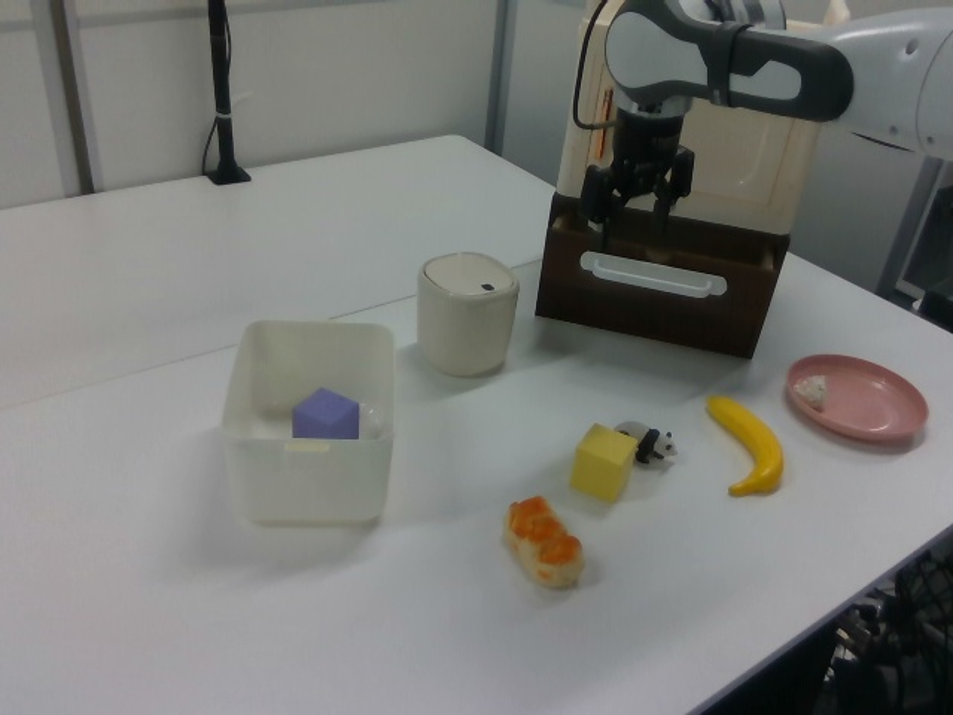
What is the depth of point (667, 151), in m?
1.011
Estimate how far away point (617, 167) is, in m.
1.037
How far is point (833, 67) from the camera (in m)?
0.695
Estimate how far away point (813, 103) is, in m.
0.716
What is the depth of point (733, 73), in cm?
75.7
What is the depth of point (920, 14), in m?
0.692
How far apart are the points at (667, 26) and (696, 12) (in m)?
0.039
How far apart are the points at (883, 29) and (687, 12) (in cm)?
17.9
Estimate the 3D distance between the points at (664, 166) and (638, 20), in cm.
26.8
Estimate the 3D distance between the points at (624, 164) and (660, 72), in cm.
21.8
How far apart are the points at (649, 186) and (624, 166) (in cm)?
5.4
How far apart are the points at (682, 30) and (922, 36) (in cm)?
19.6
